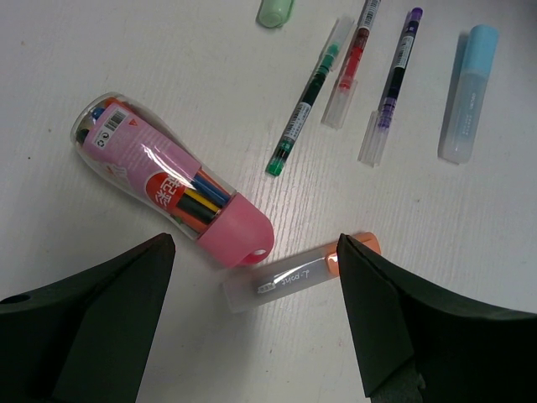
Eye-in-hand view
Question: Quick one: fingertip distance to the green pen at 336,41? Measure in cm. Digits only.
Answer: 18.9

